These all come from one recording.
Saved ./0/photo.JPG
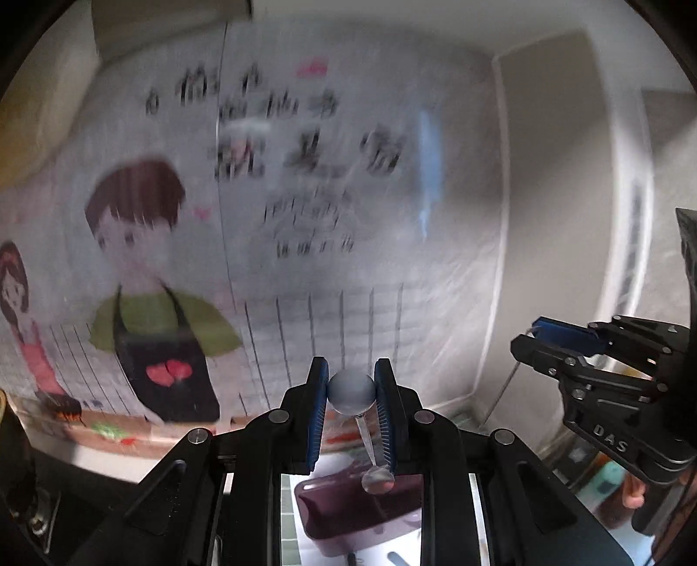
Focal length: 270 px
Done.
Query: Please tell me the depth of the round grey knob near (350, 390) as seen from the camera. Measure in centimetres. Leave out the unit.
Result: 11.1
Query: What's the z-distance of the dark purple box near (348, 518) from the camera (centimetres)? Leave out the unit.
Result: 24.0
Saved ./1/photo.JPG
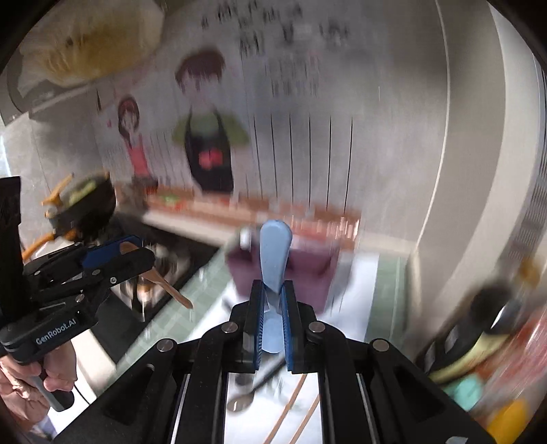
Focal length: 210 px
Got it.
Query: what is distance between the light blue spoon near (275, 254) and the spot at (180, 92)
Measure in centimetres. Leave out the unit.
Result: 55.7
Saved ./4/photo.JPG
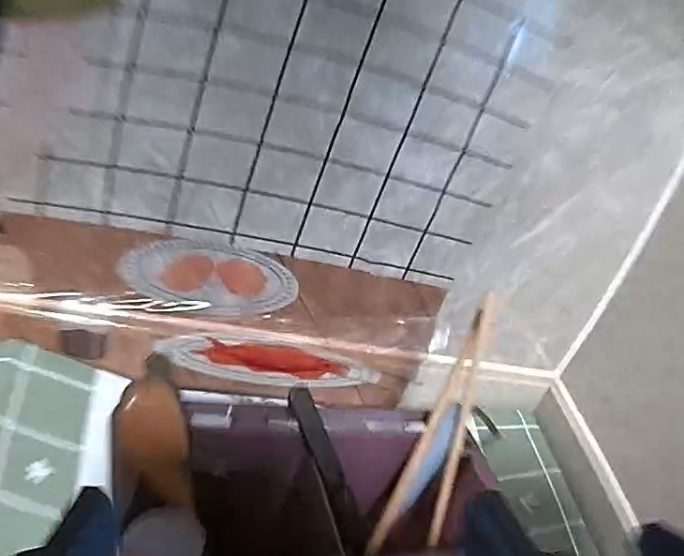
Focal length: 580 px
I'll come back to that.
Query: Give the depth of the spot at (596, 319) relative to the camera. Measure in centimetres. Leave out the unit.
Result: 46.0
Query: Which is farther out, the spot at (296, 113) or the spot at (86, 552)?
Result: spot at (296, 113)
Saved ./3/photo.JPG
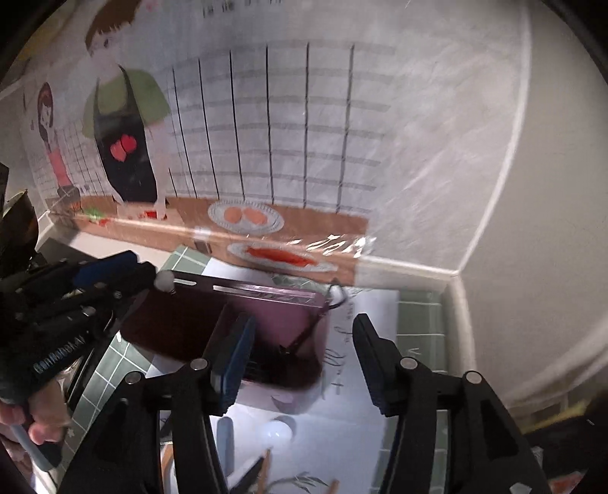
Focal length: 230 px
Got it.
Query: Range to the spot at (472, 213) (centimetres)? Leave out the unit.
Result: 22.4
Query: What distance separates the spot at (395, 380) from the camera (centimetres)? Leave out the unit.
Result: 6.9
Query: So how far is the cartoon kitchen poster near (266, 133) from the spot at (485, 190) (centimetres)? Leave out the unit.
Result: 25.6
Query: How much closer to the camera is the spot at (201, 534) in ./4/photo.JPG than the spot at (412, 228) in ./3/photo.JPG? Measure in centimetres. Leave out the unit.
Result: 6.8
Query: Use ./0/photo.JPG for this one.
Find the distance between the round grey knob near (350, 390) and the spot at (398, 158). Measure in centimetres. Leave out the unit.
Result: 28.6
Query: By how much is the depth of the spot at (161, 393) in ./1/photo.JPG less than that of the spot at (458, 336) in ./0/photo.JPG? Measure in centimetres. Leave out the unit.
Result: 37.8
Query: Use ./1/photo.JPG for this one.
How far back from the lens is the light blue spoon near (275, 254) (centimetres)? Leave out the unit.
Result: 10.2
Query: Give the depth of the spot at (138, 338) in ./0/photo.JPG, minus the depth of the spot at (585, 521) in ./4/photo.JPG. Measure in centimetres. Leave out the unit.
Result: -9.7
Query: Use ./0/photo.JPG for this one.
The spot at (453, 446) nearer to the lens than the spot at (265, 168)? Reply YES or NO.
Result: YES
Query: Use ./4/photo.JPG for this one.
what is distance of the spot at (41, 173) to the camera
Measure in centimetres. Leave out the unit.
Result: 30.5
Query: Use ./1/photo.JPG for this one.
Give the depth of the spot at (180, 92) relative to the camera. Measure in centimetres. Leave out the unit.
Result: 42.6
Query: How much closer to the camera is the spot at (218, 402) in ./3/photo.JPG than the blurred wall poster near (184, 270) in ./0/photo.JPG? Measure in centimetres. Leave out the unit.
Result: 21.9
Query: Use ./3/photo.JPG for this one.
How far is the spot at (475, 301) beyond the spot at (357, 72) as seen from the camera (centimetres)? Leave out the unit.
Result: 6.4
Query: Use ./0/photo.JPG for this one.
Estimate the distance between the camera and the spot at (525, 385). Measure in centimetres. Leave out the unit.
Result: 34.6
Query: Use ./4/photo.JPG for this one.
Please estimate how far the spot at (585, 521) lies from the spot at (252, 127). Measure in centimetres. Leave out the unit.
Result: 37.0
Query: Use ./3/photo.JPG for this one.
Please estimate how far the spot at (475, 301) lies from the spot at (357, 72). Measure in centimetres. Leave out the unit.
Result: 28.3
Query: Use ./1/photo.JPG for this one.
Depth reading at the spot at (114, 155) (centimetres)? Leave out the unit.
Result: 73.1
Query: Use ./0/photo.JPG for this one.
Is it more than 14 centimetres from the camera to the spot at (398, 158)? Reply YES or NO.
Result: YES
